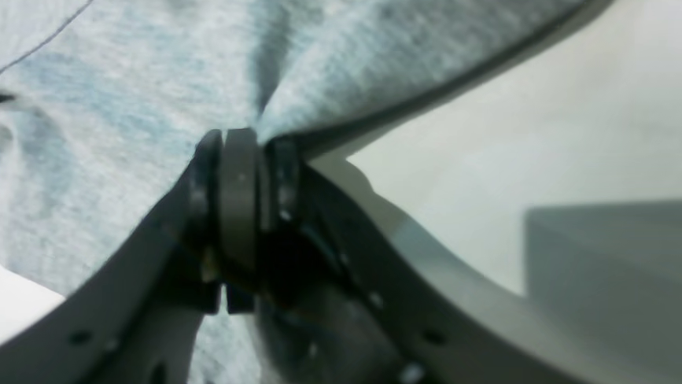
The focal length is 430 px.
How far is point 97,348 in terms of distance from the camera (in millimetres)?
52

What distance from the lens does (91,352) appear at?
51mm

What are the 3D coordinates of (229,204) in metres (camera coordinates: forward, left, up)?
(0.087, 0.023, -0.003)

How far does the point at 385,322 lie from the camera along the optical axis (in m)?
0.063

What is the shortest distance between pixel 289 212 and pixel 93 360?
47mm

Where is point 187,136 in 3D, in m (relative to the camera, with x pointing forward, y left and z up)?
(0.128, 0.048, 0.017)

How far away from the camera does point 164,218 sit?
0.266 feet

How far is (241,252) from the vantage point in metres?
0.090

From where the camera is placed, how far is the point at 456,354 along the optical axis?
0.191ft

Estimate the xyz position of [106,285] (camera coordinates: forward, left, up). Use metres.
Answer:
(0.063, 0.037, -0.015)

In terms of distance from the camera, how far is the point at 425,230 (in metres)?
0.115

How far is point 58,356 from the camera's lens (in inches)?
1.96

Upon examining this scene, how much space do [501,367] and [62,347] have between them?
0.056 metres

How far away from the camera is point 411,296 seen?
0.069 meters
